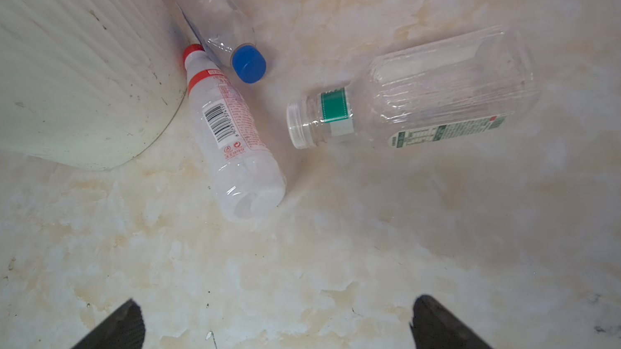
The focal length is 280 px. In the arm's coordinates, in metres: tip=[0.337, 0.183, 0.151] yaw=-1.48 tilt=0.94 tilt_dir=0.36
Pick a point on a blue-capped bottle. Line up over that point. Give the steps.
Blue-capped bottle: at (220, 25)
Going straight down, the gripper lands at: (335, 298)
Error right in the image ≈ -0.084 m
Error up in the image ≈ 0.236 m
Image right, in the arm's axes = (cos(yaw), sin(yaw)) = (cos(-1.48), sin(-1.48)) = (0.091, -0.996)
Image up, in the arm's axes = (-sin(yaw), cos(yaw)) = (0.996, 0.091)
Move = error right × image right + error up × image up = -0.084 × (0.091, -0.996) + 0.236 × (0.996, 0.091) = (0.227, 0.105) m
Target = tip + move = (0.337, 0.183) + (0.227, 0.105) = (0.564, 0.288) m
Length of the move = √(0.227² + 0.105²) = 0.250 m
Lined up before the move (within 0.02 m)? 0.250 ≥ 0.02, so no
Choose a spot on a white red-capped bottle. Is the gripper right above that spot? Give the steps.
White red-capped bottle: at (245, 172)
Going straight down, the gripper lands at: (335, 298)
Error right in the image ≈ -0.049 m
Error up in the image ≈ 0.081 m
Image right, in the arm's axes = (cos(yaw), sin(yaw)) = (cos(-1.48), sin(-1.48)) = (0.091, -0.996)
Image up, in the arm's axes = (-sin(yaw), cos(yaw)) = (0.996, 0.091)
Move = error right × image right + error up × image up = -0.049 × (0.091, -0.996) + 0.081 × (0.996, 0.091) = (0.076, 0.056) m
Target = tip + move = (0.337, 0.183) + (0.076, 0.056) = (0.413, 0.239) m
Length of the move = √(0.076² + 0.056²) = 0.094 m
Lined up (within 0.02 m)? 0.094 ≥ 0.02, so no
